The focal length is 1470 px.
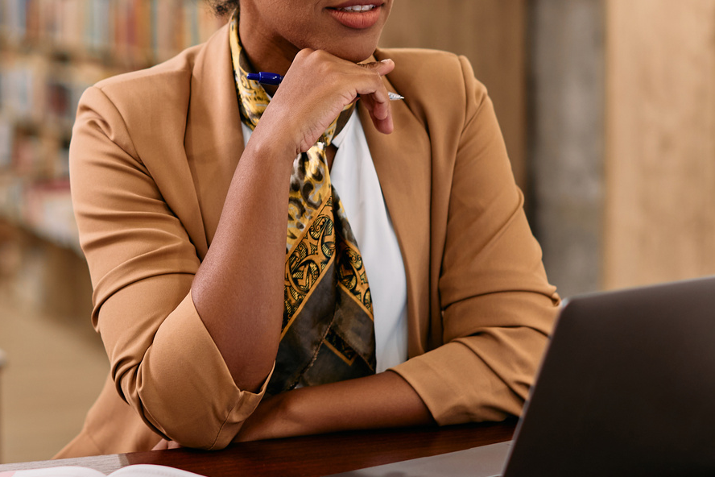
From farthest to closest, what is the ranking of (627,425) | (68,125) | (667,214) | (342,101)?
(68,125), (667,214), (342,101), (627,425)

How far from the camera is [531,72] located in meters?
4.62

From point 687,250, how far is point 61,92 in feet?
12.9

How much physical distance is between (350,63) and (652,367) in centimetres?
59

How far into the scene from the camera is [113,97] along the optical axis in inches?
70.5

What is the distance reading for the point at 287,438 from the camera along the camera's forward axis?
5.43 feet

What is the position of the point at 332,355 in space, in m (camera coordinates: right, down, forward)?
(-0.03, 0.14, 1.80)

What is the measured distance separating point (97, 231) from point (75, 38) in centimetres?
528

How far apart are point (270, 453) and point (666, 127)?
233cm

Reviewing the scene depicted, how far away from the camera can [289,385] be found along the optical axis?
1781mm

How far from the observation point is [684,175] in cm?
376

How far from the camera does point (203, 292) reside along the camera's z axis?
1.60 metres

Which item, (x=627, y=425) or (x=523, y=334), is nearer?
(x=627, y=425)

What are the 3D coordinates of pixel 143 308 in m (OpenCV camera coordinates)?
(-0.24, 0.08, 1.66)

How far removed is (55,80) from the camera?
7.04 m

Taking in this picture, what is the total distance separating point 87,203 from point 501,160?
21.4 inches

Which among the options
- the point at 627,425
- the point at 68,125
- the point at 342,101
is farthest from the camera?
the point at 68,125

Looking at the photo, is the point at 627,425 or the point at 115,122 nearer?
the point at 627,425

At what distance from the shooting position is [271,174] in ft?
5.39

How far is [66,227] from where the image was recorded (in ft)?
21.8

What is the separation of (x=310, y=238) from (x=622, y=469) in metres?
0.53

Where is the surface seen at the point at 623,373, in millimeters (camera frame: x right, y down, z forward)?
(225, 114, 1287)

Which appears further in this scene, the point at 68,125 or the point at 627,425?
the point at 68,125
